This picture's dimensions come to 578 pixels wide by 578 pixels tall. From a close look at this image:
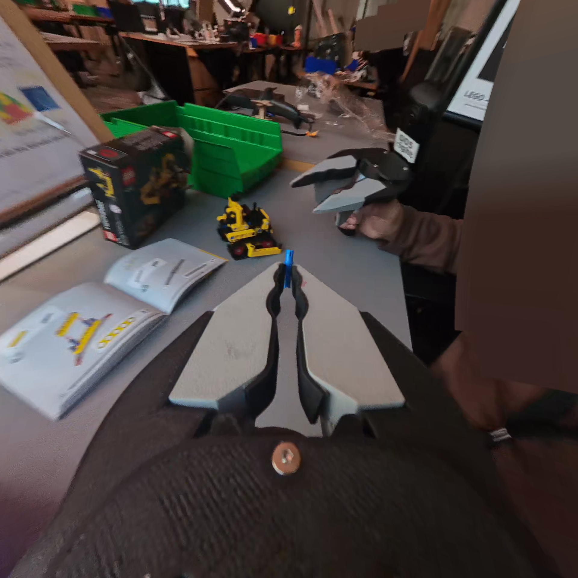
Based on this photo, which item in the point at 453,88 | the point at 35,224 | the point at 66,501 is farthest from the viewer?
the point at 453,88

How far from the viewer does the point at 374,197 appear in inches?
11.71

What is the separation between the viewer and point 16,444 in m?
0.18

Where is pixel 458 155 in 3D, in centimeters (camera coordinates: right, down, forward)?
(58.8, -46.4, 84.4)

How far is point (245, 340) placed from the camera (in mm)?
83

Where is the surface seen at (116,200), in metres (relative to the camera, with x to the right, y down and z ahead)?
(-0.210, -0.107, 0.295)

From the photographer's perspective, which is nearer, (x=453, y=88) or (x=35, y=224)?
(x=35, y=224)

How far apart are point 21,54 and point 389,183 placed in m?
0.46

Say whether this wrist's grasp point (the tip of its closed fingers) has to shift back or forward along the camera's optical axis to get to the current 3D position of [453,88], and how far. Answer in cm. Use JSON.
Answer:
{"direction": "forward", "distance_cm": 45.0}

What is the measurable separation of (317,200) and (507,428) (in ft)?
1.09

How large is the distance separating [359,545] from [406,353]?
0.168ft

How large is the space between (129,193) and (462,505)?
0.38m

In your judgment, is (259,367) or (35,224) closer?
(259,367)

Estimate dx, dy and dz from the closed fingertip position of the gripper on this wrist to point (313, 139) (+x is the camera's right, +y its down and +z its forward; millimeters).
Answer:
(75, -440, 588)

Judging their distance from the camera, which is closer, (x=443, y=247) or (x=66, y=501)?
(x=66, y=501)

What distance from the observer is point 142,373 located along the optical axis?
7.1 centimetres

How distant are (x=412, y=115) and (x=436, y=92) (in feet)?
0.09

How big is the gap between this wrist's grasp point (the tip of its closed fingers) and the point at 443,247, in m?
0.34

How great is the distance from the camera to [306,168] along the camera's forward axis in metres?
0.61

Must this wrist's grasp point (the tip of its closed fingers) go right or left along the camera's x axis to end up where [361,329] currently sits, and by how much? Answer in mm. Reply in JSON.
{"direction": "right", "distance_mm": 26}

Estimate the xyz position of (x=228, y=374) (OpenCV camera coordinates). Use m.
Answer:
(-0.018, 0.025, 0.071)

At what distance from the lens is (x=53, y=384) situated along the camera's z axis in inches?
8.15

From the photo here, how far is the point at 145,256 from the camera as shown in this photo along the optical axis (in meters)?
0.32

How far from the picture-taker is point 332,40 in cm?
212.0

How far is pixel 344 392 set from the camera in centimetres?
6.6

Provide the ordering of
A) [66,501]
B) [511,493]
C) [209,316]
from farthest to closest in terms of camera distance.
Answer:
[511,493] > [209,316] > [66,501]

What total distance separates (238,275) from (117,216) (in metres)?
0.17
